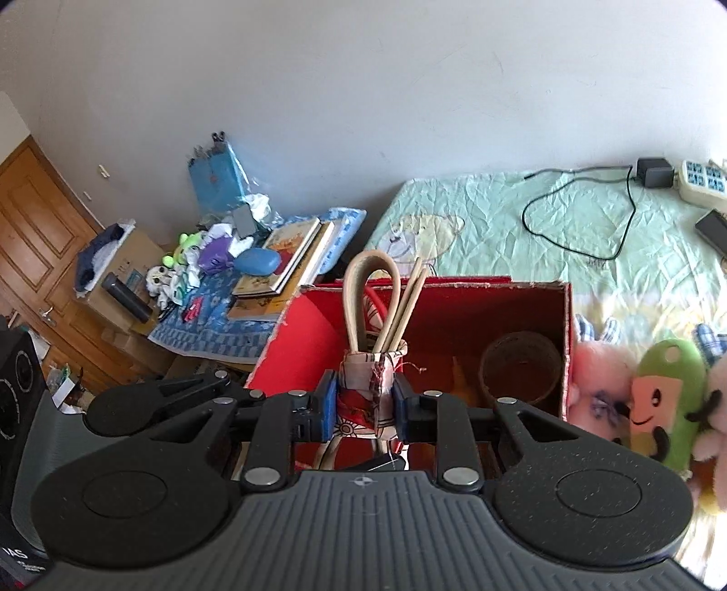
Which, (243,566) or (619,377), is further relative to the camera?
(619,377)

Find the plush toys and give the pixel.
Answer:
(654, 390)

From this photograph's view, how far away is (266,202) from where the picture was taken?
89.1 centimetres

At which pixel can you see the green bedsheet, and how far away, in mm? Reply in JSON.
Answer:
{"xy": [500, 217], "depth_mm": 514}

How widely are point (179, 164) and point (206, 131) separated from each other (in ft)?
0.795

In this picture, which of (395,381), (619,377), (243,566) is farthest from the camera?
(619,377)

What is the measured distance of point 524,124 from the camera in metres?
0.498

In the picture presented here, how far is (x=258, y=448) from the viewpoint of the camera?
6.5 centimetres

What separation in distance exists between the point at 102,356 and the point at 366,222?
7.404 feet

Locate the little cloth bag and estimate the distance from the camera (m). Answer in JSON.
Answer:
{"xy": [363, 386], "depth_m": 0.119}

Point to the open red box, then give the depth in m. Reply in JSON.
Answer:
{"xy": [500, 313], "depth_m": 0.300}

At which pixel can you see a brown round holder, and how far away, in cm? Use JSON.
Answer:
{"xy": [520, 368], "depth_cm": 34.0}

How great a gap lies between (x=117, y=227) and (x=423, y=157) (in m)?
1.062

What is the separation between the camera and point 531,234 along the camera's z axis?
1.516ft

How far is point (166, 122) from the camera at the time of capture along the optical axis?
0.837 m

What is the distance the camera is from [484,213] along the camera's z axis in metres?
0.536

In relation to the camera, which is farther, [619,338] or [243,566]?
[619,338]

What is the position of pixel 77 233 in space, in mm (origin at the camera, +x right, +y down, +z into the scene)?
(-2013, -427, 1712)

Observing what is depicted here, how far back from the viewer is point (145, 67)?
0.679m

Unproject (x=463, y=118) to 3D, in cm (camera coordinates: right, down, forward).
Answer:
(18.2, -32.4, 54.5)

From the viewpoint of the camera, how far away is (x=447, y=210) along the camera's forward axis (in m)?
0.584

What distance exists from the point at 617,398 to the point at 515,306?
0.133 metres
